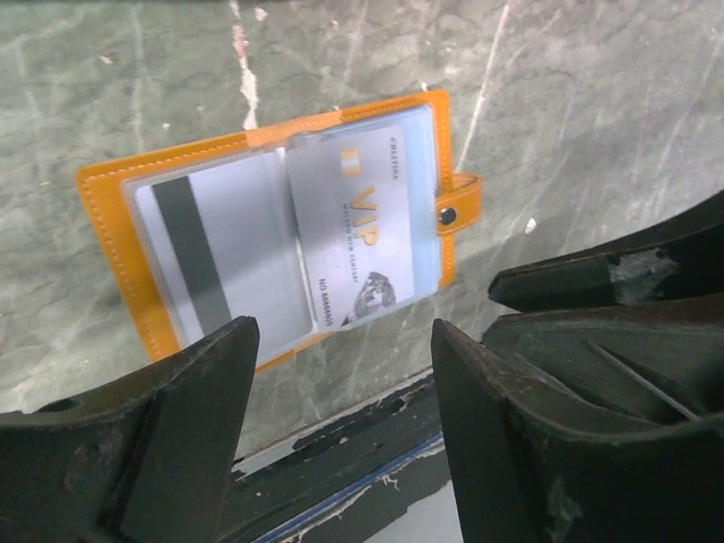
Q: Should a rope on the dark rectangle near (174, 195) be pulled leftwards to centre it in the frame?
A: No.
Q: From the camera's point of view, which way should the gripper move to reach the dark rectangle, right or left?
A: Left.
